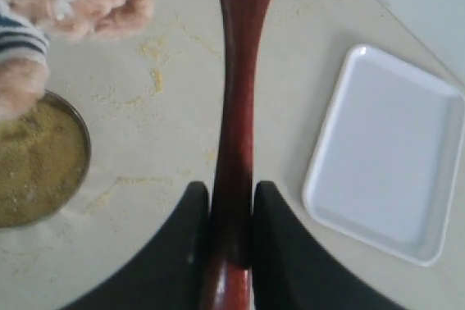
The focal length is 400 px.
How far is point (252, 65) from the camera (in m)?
0.109
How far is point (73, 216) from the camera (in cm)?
43.0
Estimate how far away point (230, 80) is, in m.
0.109
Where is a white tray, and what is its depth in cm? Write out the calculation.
Location: (383, 170)
Edges: (322, 131), (455, 176)
Span in pixels = √((455 − 322)² + (176 − 131)²) = 140 px
Physical span ≈ 19.5 cm
Distance = focal length × physical span ÷ span in pixels = 400 × 19.5 ÷ 140 = 55.7 cm
